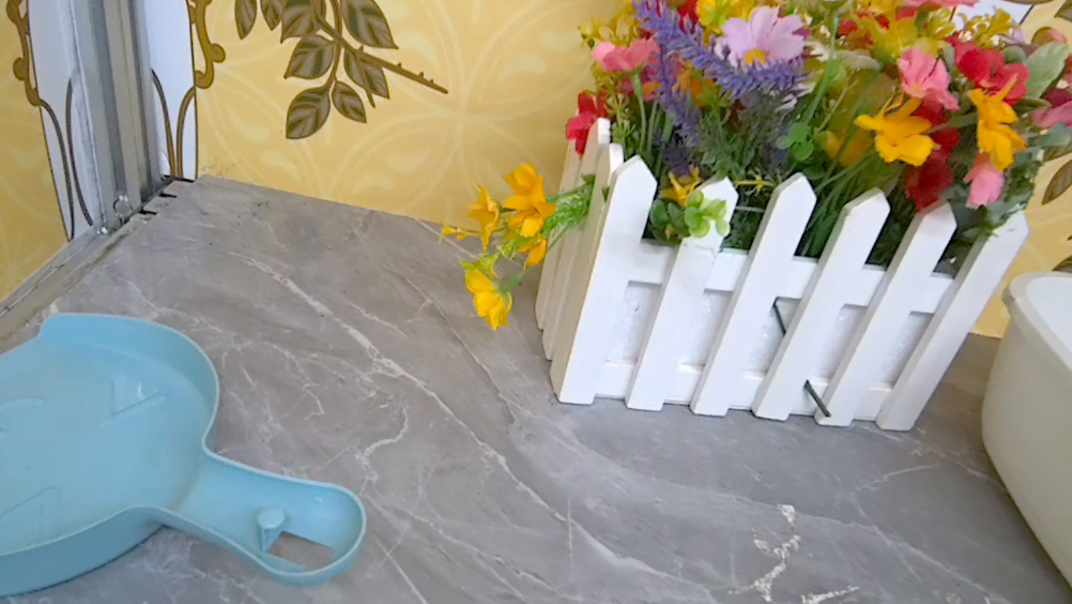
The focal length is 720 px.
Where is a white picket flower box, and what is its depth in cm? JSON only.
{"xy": [700, 327], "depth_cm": 34.9}
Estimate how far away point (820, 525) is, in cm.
32.3
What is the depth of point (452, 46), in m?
0.472
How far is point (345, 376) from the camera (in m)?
0.354
